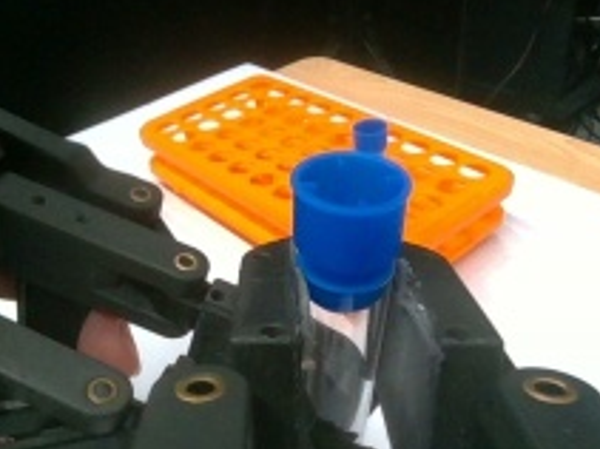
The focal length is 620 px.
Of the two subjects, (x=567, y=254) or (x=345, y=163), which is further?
(x=567, y=254)

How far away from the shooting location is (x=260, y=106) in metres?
0.477

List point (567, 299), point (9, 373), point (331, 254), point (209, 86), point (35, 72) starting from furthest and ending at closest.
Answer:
1. point (35, 72)
2. point (209, 86)
3. point (567, 299)
4. point (9, 373)
5. point (331, 254)

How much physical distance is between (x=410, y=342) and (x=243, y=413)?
0.027 m

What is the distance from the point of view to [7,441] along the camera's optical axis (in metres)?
0.096

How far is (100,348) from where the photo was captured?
14.9 centimetres

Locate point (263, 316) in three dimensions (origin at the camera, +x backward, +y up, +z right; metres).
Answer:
(-0.075, -0.011, -0.005)

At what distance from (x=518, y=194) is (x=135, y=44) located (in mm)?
960

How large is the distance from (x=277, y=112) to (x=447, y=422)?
407mm

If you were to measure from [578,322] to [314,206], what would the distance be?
1.010 ft

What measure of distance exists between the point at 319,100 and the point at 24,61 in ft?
2.439

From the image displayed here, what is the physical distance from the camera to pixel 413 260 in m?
0.091

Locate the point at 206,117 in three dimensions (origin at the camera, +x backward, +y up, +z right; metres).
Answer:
(-0.464, 0.079, -0.070)

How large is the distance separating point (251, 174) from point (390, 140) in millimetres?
99

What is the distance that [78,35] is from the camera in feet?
3.583

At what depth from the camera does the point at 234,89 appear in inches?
19.61

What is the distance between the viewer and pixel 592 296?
1.135 feet

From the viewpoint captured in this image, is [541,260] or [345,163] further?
[541,260]

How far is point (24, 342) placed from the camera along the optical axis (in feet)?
0.336

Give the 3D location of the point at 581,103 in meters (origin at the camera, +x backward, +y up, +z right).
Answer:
(-1.762, 0.333, 0.780)

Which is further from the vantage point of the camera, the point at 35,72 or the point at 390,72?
the point at 390,72

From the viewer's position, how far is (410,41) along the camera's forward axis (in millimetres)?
1721

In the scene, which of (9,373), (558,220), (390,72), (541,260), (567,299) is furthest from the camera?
(390,72)
